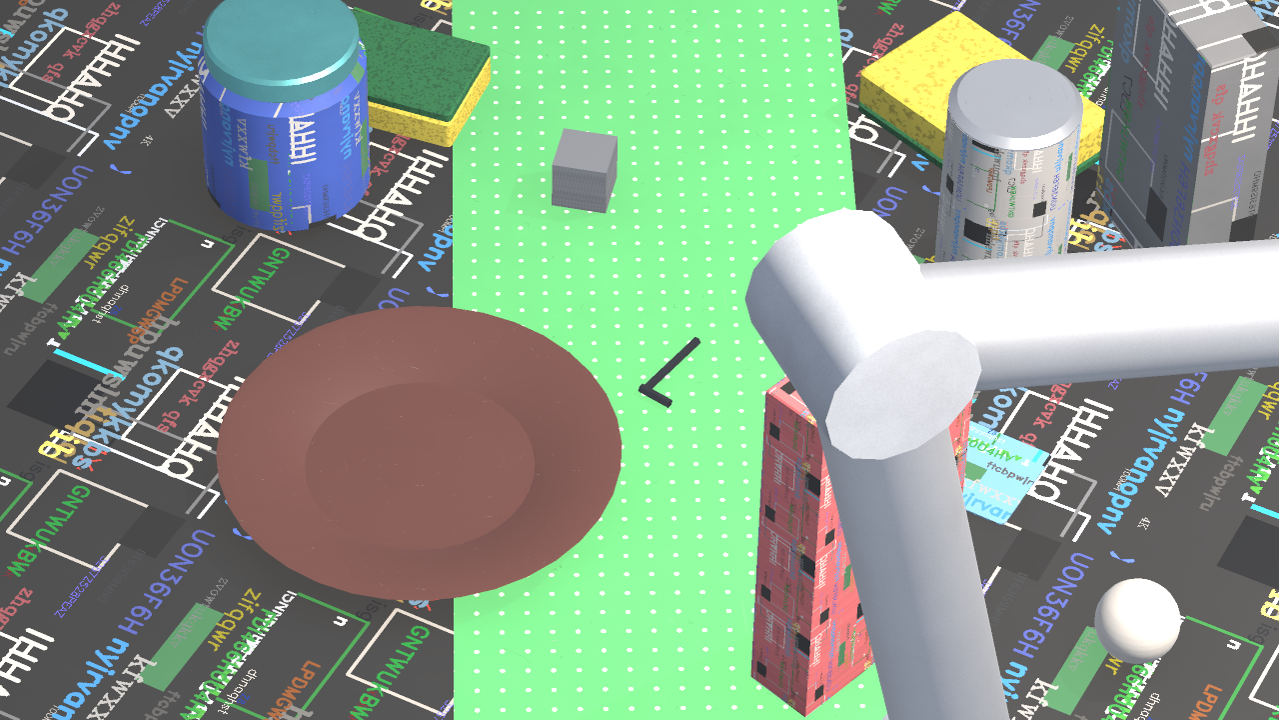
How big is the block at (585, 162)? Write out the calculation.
Real size ~ 3.9 cm
Opposite edges: (578, 208), (590, 132)
Size in the image = sqrt((590 - 578)**2 + (208 - 132)**2) = 77 px
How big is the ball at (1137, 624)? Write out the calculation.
Real size ~ 3.9 cm
Opposite edges: (1137, 578), (1137, 663)
Size in the image = 663 - 578 = 85 px
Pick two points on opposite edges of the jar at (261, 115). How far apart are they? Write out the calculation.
Real size ~ 8.4 cm
Opposite edges: (201, 117), (368, 112)
Size in the image = sqrt((368 - 201)**2 + (117 - 112)**2) = 167 px
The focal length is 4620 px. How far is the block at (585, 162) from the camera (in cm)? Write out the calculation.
Distance = focal length * real size / size in the image = 4620 * 3.9 / 77 = 234.0 cm
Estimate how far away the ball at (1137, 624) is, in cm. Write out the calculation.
Distance = focal length * real size / size in the image = 4620 * 3.9 / 85 = 212.0 cm
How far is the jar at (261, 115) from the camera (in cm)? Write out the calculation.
Distance = focal length * real size / size in the image = 4620 * 8.4 / 167 = 232.4 cm
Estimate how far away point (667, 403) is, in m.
2.27
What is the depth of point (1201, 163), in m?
2.26
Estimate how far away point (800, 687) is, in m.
2.12
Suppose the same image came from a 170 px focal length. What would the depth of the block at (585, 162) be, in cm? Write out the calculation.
Distance = focal length * real size / size in the image = 170 * 3.9 / 77 = 8.6 cm
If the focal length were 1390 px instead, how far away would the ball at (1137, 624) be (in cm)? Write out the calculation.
Distance = focal length * real size / size in the image = 1390 * 3.9 / 85 = 63.8 cm
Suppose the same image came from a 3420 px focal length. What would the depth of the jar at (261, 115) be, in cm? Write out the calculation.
Distance = focal length * real size / size in the image = 3420 * 8.4 / 167 = 172.0 cm
